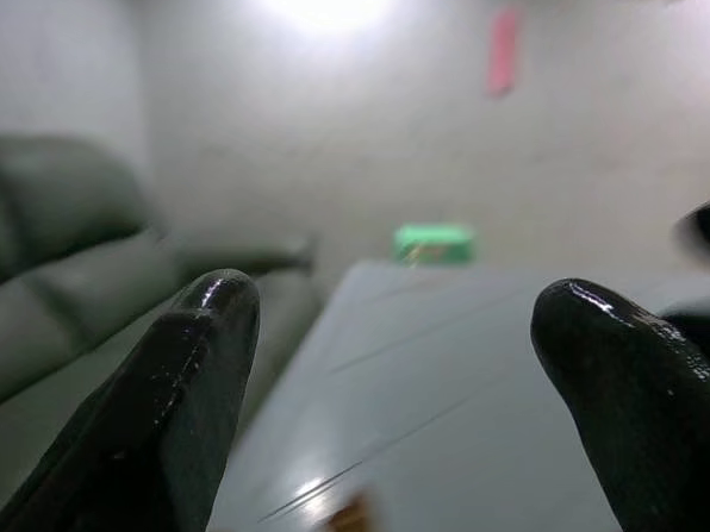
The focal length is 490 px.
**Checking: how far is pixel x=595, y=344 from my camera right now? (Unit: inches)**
3.2 inches.

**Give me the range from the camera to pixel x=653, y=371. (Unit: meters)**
I'd estimate 0.068 meters.

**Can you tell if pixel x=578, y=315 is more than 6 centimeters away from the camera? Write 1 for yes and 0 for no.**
1

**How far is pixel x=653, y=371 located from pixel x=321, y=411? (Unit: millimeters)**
359 millimeters or so.

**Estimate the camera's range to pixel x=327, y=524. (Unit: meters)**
About 0.282 meters from the camera.

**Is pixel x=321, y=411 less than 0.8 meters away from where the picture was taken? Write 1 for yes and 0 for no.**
1

